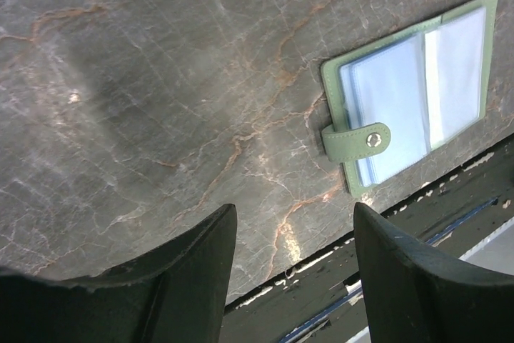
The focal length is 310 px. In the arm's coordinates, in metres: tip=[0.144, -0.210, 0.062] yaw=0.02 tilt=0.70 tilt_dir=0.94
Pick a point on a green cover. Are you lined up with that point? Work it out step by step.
Green cover: at (330, 68)
Where the gripper would land if lowered vertically: (254, 175)
Gap right in the image ≈ 0.051 m
Gap up in the image ≈ 0.065 m
Image right, in the arm's axes = (cos(yaw), sin(yaw)) = (cos(0.02), sin(0.02)) = (1.000, 0.020)
Image up, in the arm's axes = (-sin(yaw), cos(yaw)) = (-0.020, 1.000)
Move = gap right × image right + gap up × image up = 0.051 × (1.000, 0.020) + 0.065 × (-0.020, 1.000) = (0.050, 0.066) m
Goal = tip + move = (0.144, -0.210) + (0.050, 0.066) = (0.194, -0.144) m
Distance to move = √(0.050² + 0.066²) = 0.083 m
Lined up (within 0.02 m)? 0.083 ≥ 0.02, so no
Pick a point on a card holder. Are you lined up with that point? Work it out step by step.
Card holder: at (405, 83)
Where the gripper would land if lowered vertically: (254, 175)
Gap right in the image ≈ 0.109 m
Gap up in the image ≈ 0.054 m
Image right, in the arm's axes = (cos(yaw), sin(yaw)) = (cos(0.02), sin(0.02)) = (1.000, 0.020)
Image up, in the arm's axes = (-sin(yaw), cos(yaw)) = (-0.020, 1.000)
Move = gap right × image right + gap up × image up = 0.109 × (1.000, 0.020) + 0.054 × (-0.020, 1.000) = (0.108, 0.056) m
Goal = tip + move = (0.144, -0.210) + (0.108, 0.056) = (0.252, -0.154) m
Distance to move = √(0.108² + 0.056²) = 0.122 m
Lined up (within 0.02 m)? 0.122 ≥ 0.02, so no
